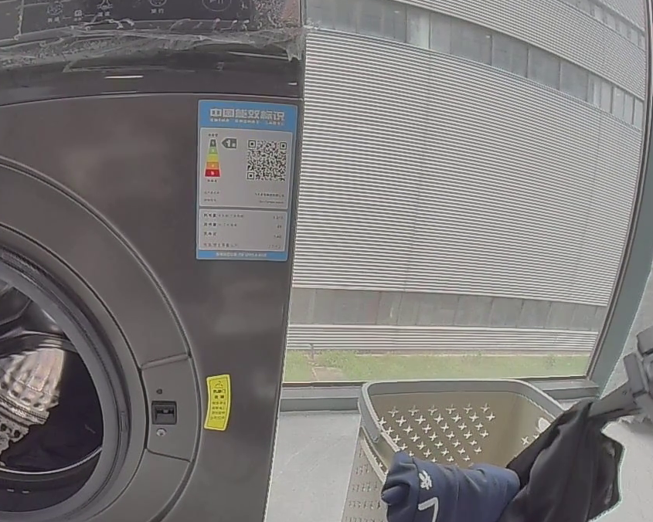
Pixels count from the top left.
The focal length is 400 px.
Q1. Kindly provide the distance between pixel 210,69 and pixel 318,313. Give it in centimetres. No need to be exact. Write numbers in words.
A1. Ninety-nine centimetres

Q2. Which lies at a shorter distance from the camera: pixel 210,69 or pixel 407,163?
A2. Pixel 210,69

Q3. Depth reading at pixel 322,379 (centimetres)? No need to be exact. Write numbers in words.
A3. One hundred twenty-six centimetres

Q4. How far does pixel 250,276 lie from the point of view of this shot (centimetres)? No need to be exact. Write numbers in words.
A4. Twenty-nine centimetres

